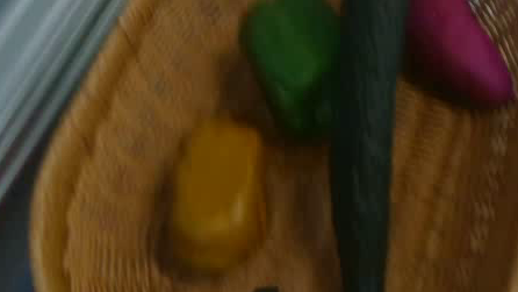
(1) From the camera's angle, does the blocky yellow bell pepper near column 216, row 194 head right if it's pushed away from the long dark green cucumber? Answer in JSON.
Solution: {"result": "no"}
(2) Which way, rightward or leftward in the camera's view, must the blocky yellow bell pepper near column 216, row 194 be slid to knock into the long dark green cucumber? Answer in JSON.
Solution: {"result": "rightward"}
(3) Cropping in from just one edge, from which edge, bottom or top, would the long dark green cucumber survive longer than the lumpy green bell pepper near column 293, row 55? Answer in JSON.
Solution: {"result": "top"}
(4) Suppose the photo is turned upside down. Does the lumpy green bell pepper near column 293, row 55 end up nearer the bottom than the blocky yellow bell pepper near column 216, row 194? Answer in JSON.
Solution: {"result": "yes"}
